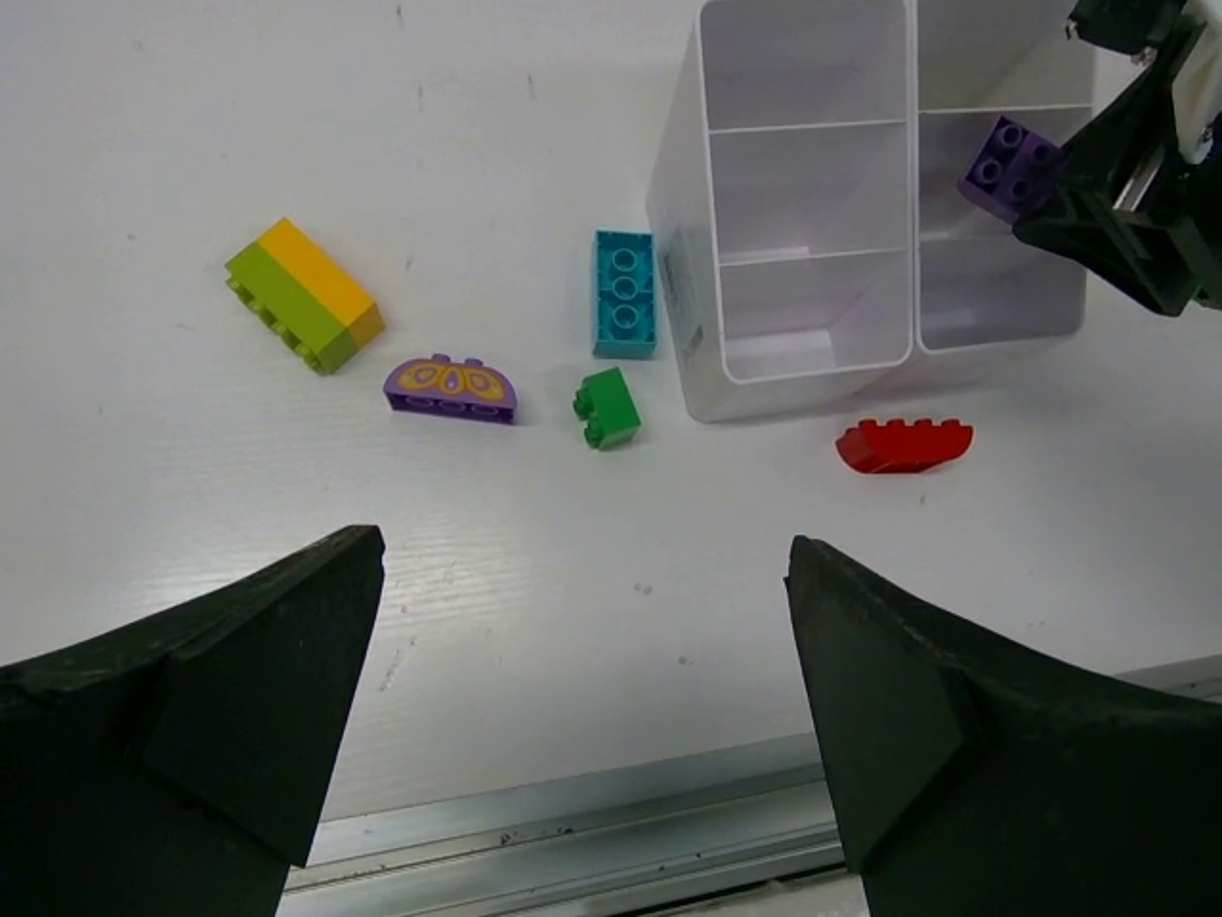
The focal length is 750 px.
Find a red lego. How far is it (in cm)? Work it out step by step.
Location: (898, 447)
Endpoints: (837, 446), (969, 446)
Size in pixels = 969 − 837 = 132 px
True size ≈ 6.6 cm
Distance = focal length × true size / size in pixels = 750 × 6.6 / 132 = 37.5 cm
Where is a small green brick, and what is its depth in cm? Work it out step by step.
Location: (604, 405)
Endpoints: (592, 375), (619, 445)
Size in pixels = √((619 − 592)² + (445 − 375)²) = 75 px
True size ≈ 3.7 cm
Distance = focal length × true size / size in pixels = 750 × 3.7 / 75 = 37.0 cm
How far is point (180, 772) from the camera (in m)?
0.082
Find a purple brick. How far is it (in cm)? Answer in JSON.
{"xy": [1012, 176], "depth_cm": 31.9}
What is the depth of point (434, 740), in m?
0.352
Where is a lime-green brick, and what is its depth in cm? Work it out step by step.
Location: (270, 291)
Endpoints: (236, 259), (343, 361)
Size in pixels = √((343 − 236)² + (361 − 259)²) = 148 px
True size ≈ 6.9 cm
Distance = focal length × true size / size in pixels = 750 × 6.9 / 148 = 35.0 cm
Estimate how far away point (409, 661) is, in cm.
35.8
